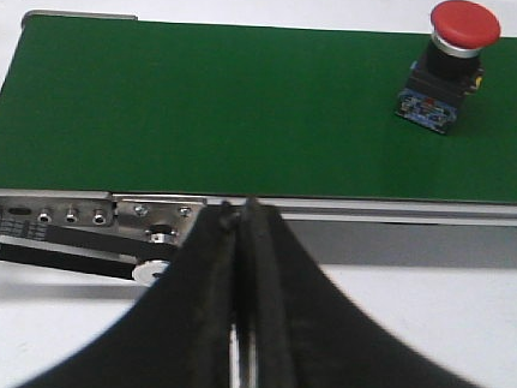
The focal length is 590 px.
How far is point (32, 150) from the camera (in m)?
0.33
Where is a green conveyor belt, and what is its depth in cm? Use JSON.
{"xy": [112, 105], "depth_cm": 36.2}
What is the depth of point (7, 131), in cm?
34.1
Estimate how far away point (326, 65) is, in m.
0.40
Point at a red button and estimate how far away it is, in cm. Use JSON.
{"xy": [464, 24], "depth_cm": 33.1}
